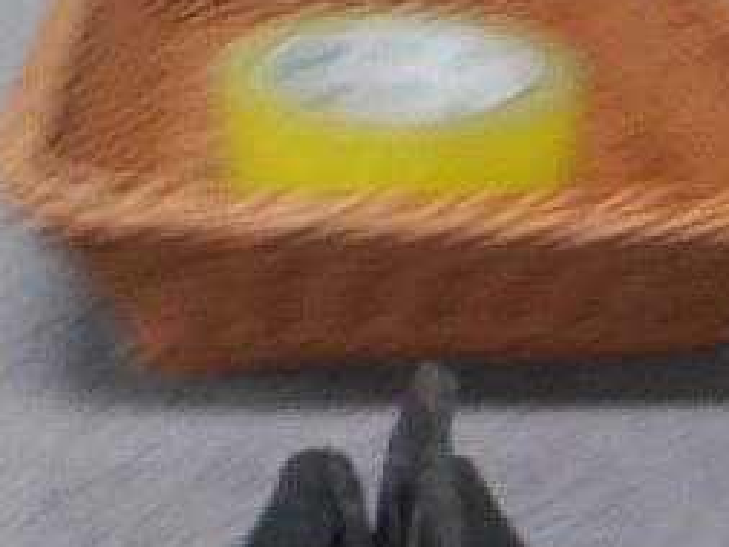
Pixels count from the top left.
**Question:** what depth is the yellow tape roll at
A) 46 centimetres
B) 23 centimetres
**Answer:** A

